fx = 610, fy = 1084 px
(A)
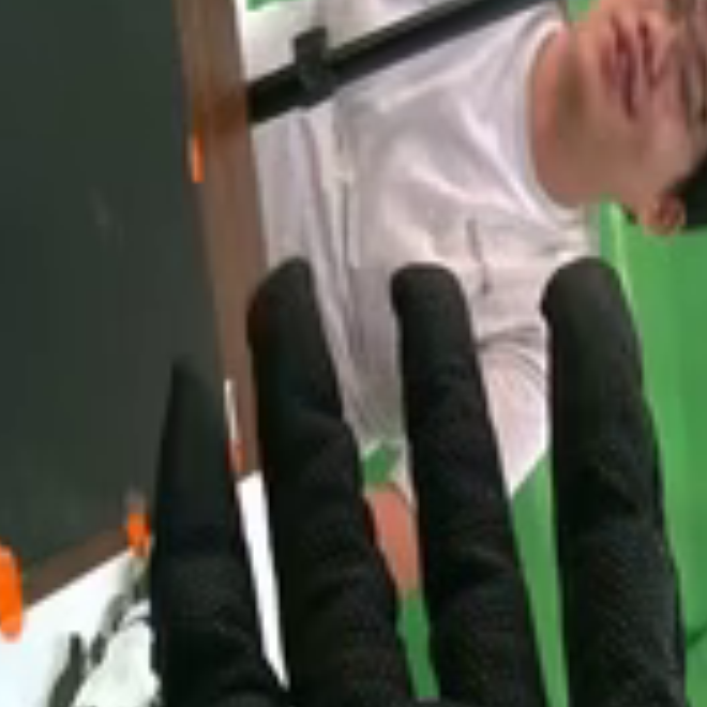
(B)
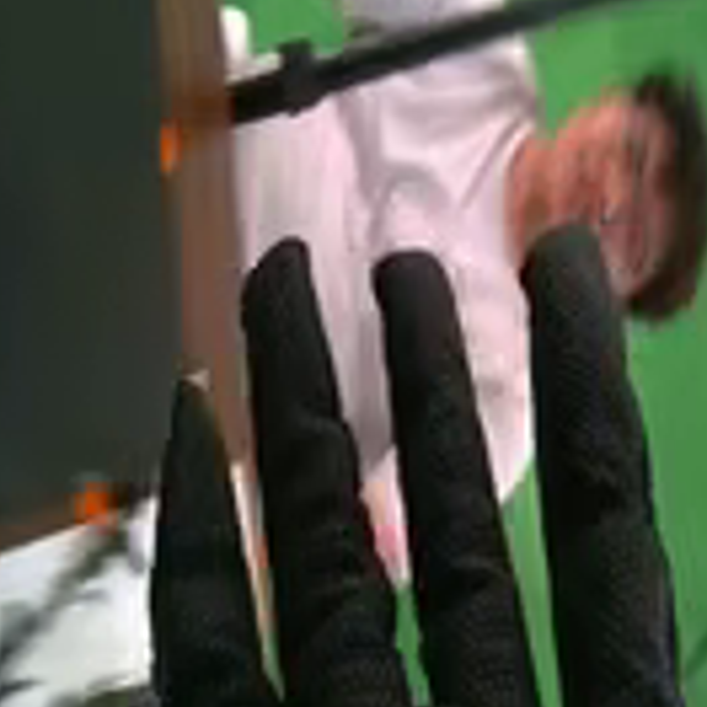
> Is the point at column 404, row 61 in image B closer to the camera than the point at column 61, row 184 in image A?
nope
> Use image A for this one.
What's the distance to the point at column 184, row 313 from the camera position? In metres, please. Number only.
0.380
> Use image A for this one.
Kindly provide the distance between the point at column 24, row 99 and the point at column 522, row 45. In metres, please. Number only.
0.540
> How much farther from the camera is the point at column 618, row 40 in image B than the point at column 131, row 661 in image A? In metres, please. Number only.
1.342
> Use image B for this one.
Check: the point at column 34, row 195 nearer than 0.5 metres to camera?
yep
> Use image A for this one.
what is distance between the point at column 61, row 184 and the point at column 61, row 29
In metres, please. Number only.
0.046
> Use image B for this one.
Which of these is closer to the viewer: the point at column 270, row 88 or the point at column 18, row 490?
point at column 18, row 490
